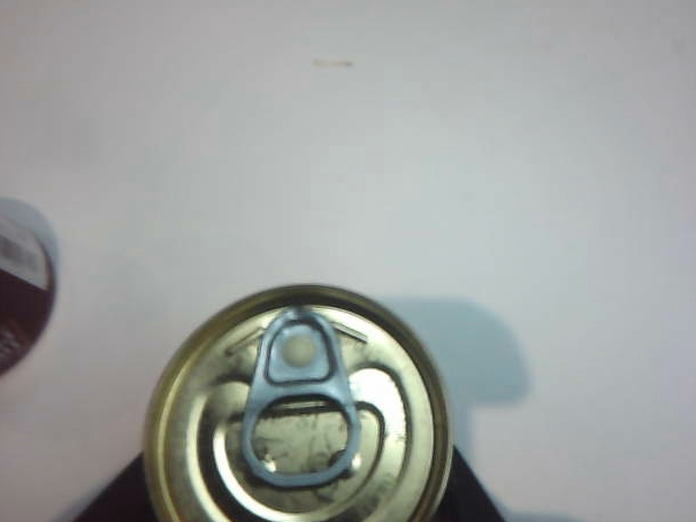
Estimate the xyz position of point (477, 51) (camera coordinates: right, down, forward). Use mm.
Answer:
(43, -70, 173)

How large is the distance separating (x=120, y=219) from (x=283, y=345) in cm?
9.3

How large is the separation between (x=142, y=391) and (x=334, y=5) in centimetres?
14.4

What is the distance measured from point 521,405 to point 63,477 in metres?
0.12

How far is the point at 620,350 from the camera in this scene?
0.14 meters

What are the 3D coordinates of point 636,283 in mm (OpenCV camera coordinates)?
(77, 6, 140)

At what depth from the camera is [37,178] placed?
0.18 meters

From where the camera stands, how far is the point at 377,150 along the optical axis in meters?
0.16

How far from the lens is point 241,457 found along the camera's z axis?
0.09 meters

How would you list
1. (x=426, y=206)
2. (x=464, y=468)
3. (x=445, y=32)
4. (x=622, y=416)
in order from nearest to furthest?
1. (x=464, y=468)
2. (x=622, y=416)
3. (x=426, y=206)
4. (x=445, y=32)

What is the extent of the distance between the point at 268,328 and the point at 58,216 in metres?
0.11

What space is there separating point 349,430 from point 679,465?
0.09 metres

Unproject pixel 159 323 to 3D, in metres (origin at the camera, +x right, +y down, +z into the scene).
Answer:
(-0.055, 0.018, 0.153)

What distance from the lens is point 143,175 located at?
0.17 metres

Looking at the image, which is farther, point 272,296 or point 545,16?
point 545,16

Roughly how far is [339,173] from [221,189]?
3.8 cm

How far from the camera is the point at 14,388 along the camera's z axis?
0.497 ft

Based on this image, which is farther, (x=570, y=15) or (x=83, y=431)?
(x=570, y=15)

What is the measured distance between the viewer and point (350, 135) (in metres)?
0.17

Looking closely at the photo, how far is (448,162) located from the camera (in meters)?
0.16

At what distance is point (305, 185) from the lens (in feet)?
0.54

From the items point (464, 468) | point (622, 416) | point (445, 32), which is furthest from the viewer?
point (445, 32)

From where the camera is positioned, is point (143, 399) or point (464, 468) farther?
point (143, 399)
